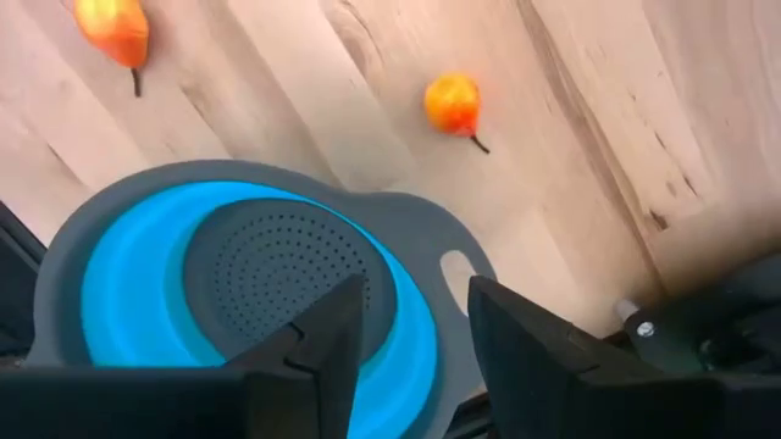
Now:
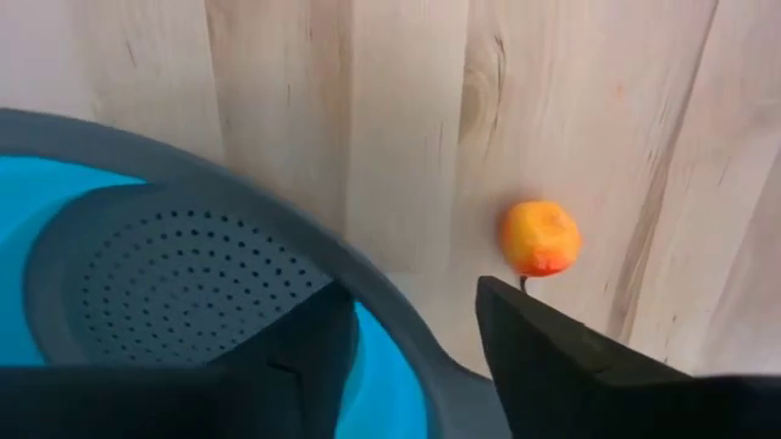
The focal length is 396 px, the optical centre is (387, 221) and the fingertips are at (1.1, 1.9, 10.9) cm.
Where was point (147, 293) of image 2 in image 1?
[249, 276]
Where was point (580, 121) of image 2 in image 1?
[431, 7]
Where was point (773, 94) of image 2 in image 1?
out of view
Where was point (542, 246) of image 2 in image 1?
[447, 104]
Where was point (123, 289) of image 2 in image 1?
[238, 275]
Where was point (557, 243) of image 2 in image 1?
[453, 95]
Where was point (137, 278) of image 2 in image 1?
[245, 267]
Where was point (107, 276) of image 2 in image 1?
[228, 266]
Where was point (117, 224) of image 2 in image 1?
[229, 233]
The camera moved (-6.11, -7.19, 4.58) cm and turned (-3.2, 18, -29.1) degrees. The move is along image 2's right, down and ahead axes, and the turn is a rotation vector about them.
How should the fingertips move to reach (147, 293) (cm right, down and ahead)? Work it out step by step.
In image 1: (249, 276)
Lens distortion: small
Without the rotation = (249, 276) rotated by (3.2, -18, 29.1) degrees = (86, 140)
Shift in y = 140 − 293 = -153 px
Pixels from centre = 140 − 221 = -81 px
Depth = (focal length × move down − pixels from centre × move ahead) ÷ shift = (396 × (-7.19) − (-81) × 4.58) ÷ (-153) = (-2847.24 − (-370.98)) ÷ (-153) = -2476.26 ÷ (-153) = 16.2 cm
Right of the camera = (x − centre x) × depth ÷ focal length = (147 − 387) × 16.2 ÷ 396 = -9.8 cm
Down from the camera = (y − centre y) × depth ÷ focal length = (293 − 221) × 16.2 ÷ 396 = 2.9 cm
From the fingertips = (right, down, depth) − fingertips = (-9.8, 2.9, 16.2) − (1.1, 1.9, 10.9) = (-10.9, 1.0, 5.3) cm
If I closed now, would that point be between the fingertips? no
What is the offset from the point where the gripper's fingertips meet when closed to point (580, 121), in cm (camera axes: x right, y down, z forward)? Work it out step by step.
In image 1: (431, 7)
Lens distortion: small
Without the rotation = (431, 7) rotated by (3.2, -18, 29.1) degrees = (416, 3)
Shift in x = 416 − 580 = -164 px
Pixels from centre = 416 − 387 = 29 px
Depth = (focal length × move right − pixels from centre × move ahead) ÷ shift = (396 × (-6.11) − 29 × 4.58) ÷ (-164) = (-2419.56 − 132.82) ÷ (-164) = -2552.38 ÷ (-164) = 15.6 cm
Right of the camera = (x − centre x) × depth ÷ focal length = (580 − 387) × 15.6 ÷ 396 = 7.6 cm
Down from the camera = (y − centre y) × depth ÷ focal length = (121 − 221) × 15.6 ÷ 396 = -3.9 cm
From the fingertips = (right, down, depth) − fingertips = (7.6, -3.9, 15.6) − (1.1, 1.9, 10.9) = (6.5, -5.8, 4.7) cm
If I closed now, would that point be between the fingertips? no
